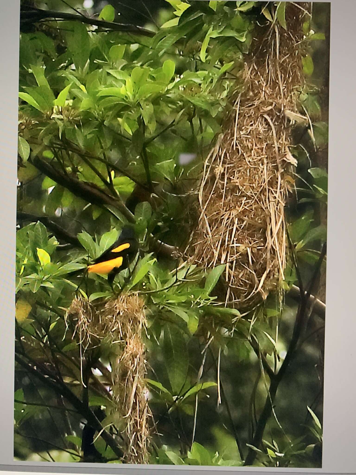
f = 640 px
A string stretched from the green leaf at x=175, y=357 to the brown plant debris at x=253, y=168 would measure 0.55 metres.
Relative to the camera, the green leaf at x=175, y=357 sits at a depth of 1.73 metres.
Pixel x=100, y=78 is at a depth of 1.73 metres.
The camera is separated from the black and orange bird at x=116, y=255 by 1.74 metres.
Pixel x=321, y=310 sits 1.74 metres from the camera.
The estimated depth of the tree branch at x=285, y=363 from the camera is 1.73 metres.
From the viewpoint of this photo, the brown plant debris at x=253, y=168 is 1.73 metres away.
